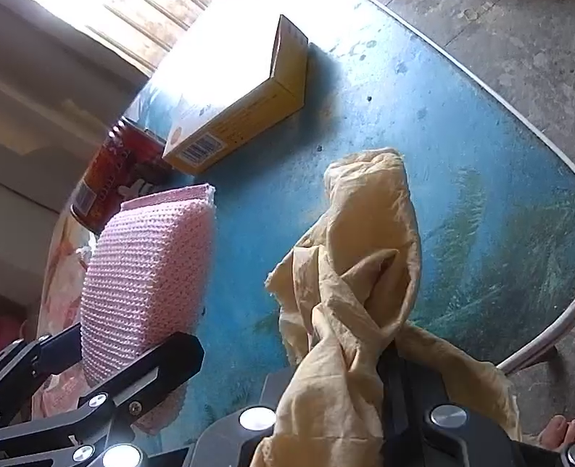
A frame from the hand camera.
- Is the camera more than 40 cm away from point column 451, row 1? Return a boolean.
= True
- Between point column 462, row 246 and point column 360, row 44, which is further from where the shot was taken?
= point column 360, row 44
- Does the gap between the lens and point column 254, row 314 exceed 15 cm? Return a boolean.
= True
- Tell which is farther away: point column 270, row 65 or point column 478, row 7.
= point column 478, row 7
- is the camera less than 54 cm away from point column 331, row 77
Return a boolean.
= True
